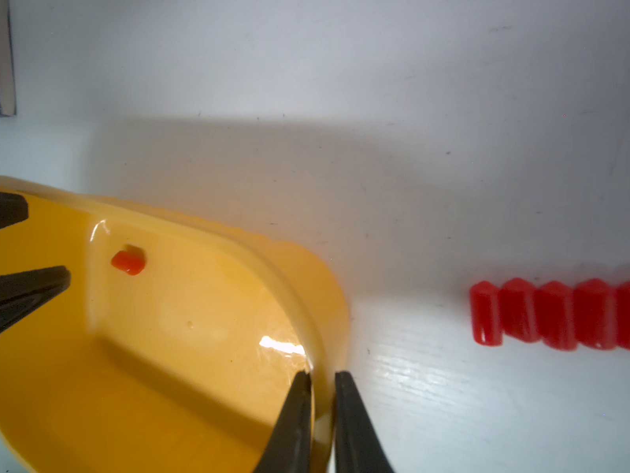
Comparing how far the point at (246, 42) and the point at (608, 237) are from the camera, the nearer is the point at (608, 237).
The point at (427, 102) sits 118 millimeters from the camera.
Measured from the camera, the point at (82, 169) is 216 millimeters away.
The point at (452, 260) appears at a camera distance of 121 millimeters.
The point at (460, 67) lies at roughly 112 millimeters from the camera.
